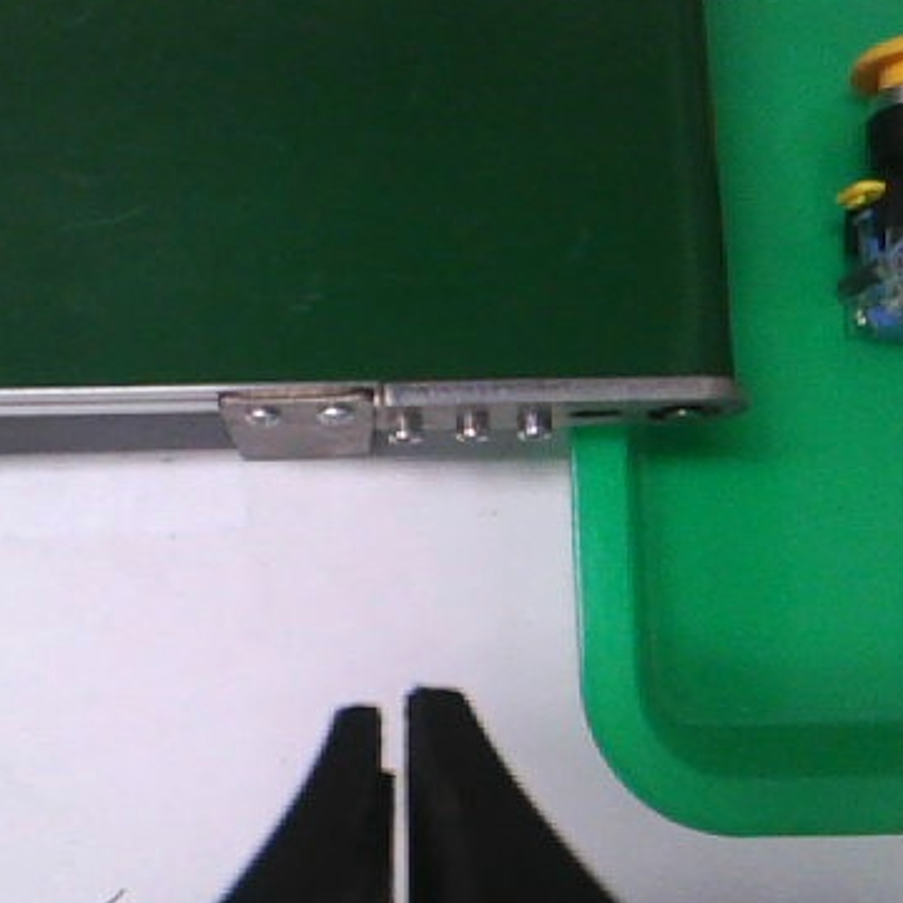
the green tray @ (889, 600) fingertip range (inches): 9.5
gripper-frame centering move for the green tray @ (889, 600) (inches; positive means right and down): (4.9, 3.0)
